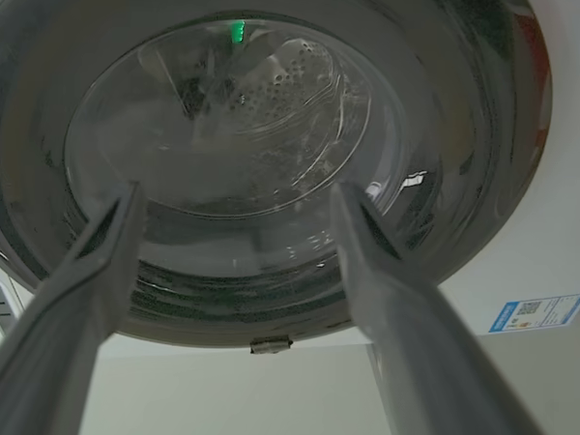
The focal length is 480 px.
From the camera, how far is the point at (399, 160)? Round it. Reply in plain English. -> 44 cm from the camera.
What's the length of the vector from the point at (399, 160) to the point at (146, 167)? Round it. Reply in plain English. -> approx 23 cm
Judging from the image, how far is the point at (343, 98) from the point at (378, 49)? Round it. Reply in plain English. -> About 8 cm, straight-line.
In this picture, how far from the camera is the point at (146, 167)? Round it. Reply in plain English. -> Roughly 44 cm from the viewpoint.
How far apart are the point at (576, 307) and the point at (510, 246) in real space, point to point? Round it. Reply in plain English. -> roughly 20 cm
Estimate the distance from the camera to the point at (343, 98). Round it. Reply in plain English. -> The depth is 42 cm.
